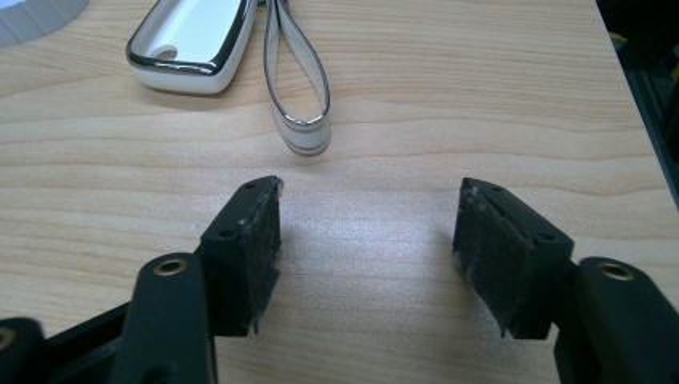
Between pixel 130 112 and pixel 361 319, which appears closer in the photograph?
pixel 361 319

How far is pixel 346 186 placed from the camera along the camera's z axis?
120 millimetres

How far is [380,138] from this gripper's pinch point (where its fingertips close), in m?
0.03

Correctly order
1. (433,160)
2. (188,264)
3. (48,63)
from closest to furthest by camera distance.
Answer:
(188,264)
(433,160)
(48,63)

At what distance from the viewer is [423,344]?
9.5cm

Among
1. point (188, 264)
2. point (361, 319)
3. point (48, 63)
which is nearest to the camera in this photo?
point (188, 264)

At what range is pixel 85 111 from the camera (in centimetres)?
13.5

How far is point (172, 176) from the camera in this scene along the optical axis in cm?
12.1

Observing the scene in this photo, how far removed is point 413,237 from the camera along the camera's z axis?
4.36 inches

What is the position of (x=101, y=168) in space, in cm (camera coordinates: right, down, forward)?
(-8.4, -0.8, 12.2)

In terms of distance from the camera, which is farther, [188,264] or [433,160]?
[433,160]

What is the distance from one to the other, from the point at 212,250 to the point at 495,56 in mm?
144

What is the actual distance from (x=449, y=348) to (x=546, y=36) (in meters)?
0.15

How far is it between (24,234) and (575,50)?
0.22 metres

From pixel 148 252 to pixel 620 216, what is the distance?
0.503 feet

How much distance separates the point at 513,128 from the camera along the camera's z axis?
0.13 meters

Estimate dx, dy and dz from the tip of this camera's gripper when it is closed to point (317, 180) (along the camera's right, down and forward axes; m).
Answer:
(-0.016, -0.011, 0.008)

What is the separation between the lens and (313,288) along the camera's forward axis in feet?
0.34

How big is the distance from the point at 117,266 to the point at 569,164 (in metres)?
0.15

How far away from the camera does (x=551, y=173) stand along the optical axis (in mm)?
122

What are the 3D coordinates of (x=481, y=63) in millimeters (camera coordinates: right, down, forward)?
(61, -55, 150)

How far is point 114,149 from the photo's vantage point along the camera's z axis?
0.414ft

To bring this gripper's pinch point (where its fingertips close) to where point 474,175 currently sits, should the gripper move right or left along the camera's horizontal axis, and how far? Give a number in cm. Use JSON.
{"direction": "right", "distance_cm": 3.9}

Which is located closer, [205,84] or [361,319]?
[361,319]

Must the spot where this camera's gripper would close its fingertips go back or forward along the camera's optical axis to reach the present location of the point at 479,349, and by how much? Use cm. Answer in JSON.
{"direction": "back", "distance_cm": 1.8}

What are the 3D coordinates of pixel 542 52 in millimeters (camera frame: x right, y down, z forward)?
(90, -62, 153)

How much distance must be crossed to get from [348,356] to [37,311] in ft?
0.29
